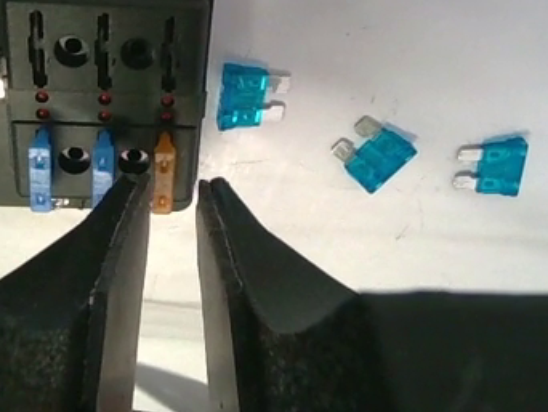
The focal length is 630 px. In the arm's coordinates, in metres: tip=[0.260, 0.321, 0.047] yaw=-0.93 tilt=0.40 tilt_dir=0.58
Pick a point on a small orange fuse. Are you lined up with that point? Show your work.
Small orange fuse: pixel (164, 149)
Spot straight below the gripper: (160, 171)
Error right in the image ≈ 0.001 m
Error up in the image ≈ 0.007 m
Image right, in the arm's axes = (cos(yaw), sin(yaw)) = (cos(-0.93), sin(-0.93)) = (0.598, -0.802)
Image up, in the arm's axes = (-sin(yaw), cos(yaw)) = (0.802, 0.598)
Move = error right × image right + error up × image up = 0.001 × (0.598, -0.802) + 0.007 × (0.802, 0.598) = (0.006, 0.003) m
Target = tip + move = (0.260, 0.321) + (0.006, 0.003) = (0.266, 0.324) m
Length of the move = √(0.006² + 0.003²) = 0.007 m
Lined up (within 0.02 m)? 0.007 < 0.02, so yes
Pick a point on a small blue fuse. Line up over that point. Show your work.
Small blue fuse: pixel (245, 108)
Spot straight below the gripper: (160, 171)
Error right in the image ≈ 0.023 m
Error up in the image ≈ 0.006 m
Image right, in the arm's axes = (cos(yaw), sin(yaw)) = (cos(-0.93), sin(-0.93)) = (0.598, -0.802)
Image up, in the arm's axes = (-sin(yaw), cos(yaw)) = (0.802, 0.598)
Move = error right × image right + error up × image up = 0.023 × (0.598, -0.802) + 0.006 × (0.802, 0.598) = (0.019, -0.015) m
Target = tip + move = (0.260, 0.321) + (0.019, -0.015) = (0.279, 0.306) m
Length of the move = √(0.019² + (-0.015)²) = 0.024 m
Lined up to begin with (within 0.02 m)? 0.024 ≥ 0.02, so no
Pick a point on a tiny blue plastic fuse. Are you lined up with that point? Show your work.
Tiny blue plastic fuse: pixel (39, 156)
Spot straight below the gripper: (160, 171)
Error right in the image ≈ -0.028 m
Error up in the image ≈ 0.008 m
Image right, in the arm's axes = (cos(yaw), sin(yaw)) = (cos(-0.93), sin(-0.93)) = (0.598, -0.802)
Image up, in the arm's axes = (-sin(yaw), cos(yaw)) = (0.802, 0.598)
Move = error right × image right + error up × image up = -0.028 × (0.598, -0.802) + 0.008 × (0.802, 0.598) = (-0.010, 0.027) m
Target = tip + move = (0.260, 0.321) + (-0.010, 0.027) = (0.250, 0.348) m
Length of the move = √((-0.010)² + 0.027²) = 0.029 m
Lined up (within 0.02 m)? 0.029 ≥ 0.02, so no
